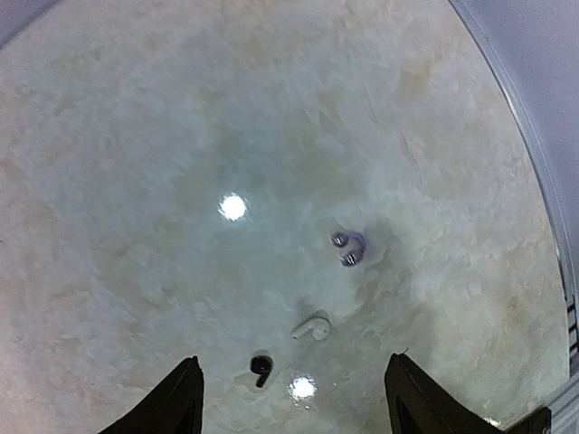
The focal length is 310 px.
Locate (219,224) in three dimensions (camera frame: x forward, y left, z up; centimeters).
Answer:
(25.1, 5.9, -0.7)

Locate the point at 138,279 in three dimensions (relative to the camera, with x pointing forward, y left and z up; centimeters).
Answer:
(25.0, 13.6, -5.7)

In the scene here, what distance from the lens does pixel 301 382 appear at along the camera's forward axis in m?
0.244

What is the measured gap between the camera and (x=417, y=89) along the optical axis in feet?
0.832

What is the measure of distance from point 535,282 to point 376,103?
0.244 metres

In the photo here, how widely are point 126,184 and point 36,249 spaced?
0.140 m

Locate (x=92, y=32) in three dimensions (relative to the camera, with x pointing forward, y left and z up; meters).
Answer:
(0.264, 0.231, 0.214)

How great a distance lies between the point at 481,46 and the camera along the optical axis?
0.258m

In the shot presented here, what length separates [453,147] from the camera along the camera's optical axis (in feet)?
0.823

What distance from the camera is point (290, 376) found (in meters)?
0.244

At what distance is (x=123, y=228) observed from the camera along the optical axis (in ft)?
0.828

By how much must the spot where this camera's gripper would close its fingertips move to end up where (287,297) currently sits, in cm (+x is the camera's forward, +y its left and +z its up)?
(15.5, 0.4, -1.5)

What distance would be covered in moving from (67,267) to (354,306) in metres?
0.279

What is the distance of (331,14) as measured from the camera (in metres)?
0.258

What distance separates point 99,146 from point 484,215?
372 mm

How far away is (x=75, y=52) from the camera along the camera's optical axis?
0.862 ft

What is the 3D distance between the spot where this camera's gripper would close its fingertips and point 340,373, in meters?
0.179

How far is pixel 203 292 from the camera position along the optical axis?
0.249 metres

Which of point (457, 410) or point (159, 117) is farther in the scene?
point (159, 117)

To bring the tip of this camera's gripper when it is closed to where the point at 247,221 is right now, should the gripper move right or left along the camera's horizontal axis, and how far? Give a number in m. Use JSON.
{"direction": "left", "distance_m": 0.037}

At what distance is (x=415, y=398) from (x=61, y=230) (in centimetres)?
32.6

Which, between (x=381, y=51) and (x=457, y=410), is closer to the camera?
(x=457, y=410)

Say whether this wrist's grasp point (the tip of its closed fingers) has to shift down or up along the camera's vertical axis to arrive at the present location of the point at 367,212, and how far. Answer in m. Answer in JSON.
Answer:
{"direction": "up", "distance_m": 0.056}

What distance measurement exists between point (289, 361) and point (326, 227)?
0.392ft

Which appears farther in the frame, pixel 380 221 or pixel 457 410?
pixel 380 221
